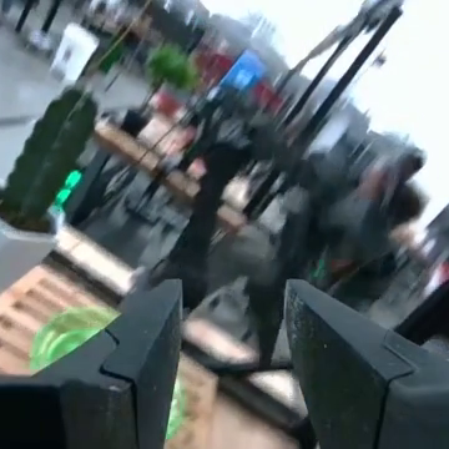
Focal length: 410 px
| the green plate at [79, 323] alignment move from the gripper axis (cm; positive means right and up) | [-14.3, -18.9] |
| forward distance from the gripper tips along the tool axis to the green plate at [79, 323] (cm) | 27.4 |
